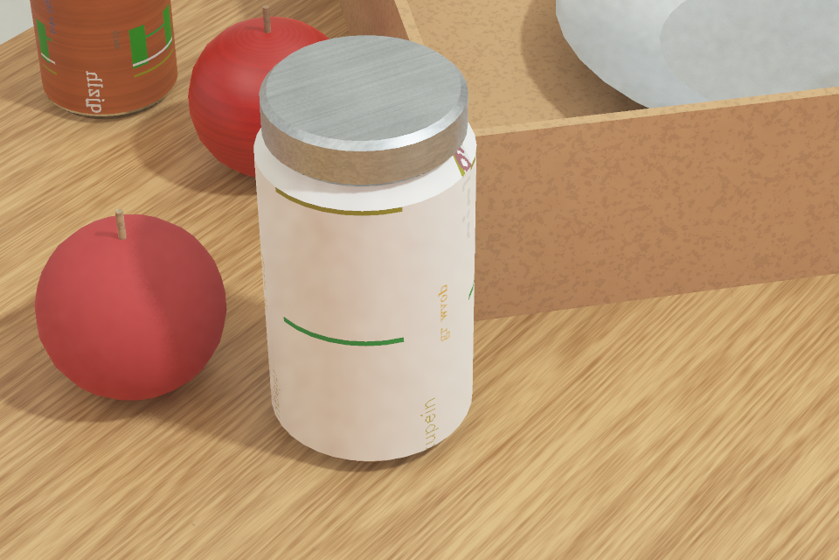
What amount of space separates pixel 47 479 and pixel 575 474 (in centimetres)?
16.2

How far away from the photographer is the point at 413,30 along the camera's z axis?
0.645 meters

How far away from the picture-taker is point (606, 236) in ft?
2.066

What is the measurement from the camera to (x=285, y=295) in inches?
21.76

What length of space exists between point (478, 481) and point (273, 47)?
185 millimetres

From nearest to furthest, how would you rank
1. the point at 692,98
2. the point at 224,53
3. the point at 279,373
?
the point at 279,373
the point at 224,53
the point at 692,98

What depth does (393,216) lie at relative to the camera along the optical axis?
0.524 m

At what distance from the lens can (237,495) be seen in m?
0.577

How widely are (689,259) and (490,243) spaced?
7.2cm

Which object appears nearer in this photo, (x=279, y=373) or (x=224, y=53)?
(x=279, y=373)

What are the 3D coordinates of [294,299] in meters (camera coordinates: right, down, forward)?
(-0.036, 0.006, 0.550)

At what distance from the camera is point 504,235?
24.45 inches

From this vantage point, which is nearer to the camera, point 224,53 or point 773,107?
point 773,107

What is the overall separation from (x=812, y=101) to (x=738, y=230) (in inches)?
2.08

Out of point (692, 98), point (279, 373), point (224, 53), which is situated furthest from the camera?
point (692, 98)

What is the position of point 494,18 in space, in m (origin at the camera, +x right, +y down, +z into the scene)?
(0.031, -0.108, 0.791)

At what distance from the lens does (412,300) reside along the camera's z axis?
1.786 ft

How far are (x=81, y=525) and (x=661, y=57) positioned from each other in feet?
1.045

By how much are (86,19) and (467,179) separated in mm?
228

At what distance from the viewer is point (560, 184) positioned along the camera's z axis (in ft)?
2.010

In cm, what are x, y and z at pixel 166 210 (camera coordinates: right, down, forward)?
(-9.2, -2.5, 69.1)

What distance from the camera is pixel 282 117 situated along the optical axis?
52.1cm
